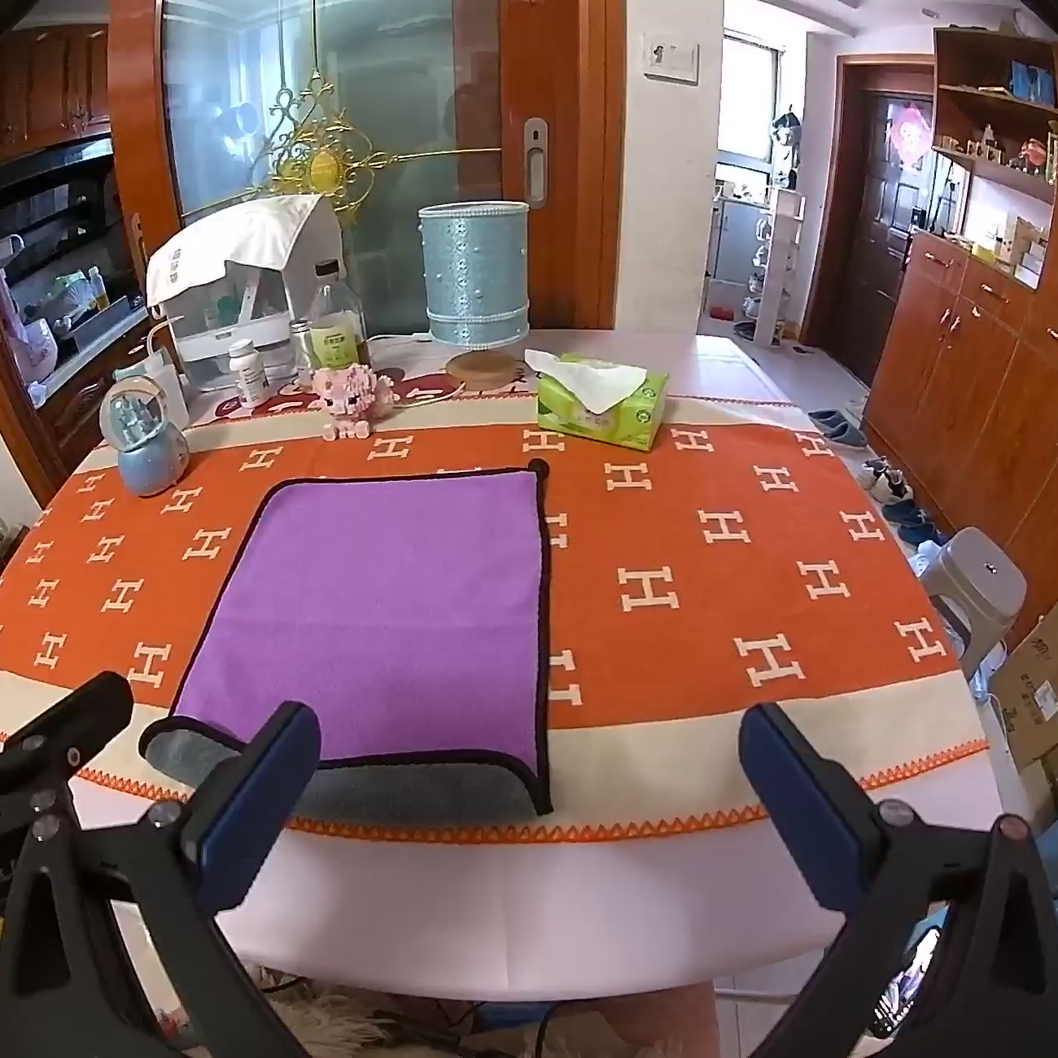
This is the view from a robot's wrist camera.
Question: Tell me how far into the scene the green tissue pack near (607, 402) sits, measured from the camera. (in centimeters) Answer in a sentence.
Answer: The distance from the camera to the green tissue pack near (607, 402) is 48.9cm.

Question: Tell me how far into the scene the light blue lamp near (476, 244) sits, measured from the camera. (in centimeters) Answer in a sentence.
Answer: The distance from the camera to the light blue lamp near (476, 244) is 49.0cm.

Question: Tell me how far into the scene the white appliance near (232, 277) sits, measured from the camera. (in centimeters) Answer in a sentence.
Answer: The distance from the camera to the white appliance near (232, 277) is 55.7cm.

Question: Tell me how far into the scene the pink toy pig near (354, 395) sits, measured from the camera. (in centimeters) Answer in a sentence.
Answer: The distance from the camera to the pink toy pig near (354, 395) is 53.2cm.

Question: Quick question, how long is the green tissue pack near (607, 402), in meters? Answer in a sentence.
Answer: Lengthwise, the green tissue pack near (607, 402) comes in at around 0.137m.

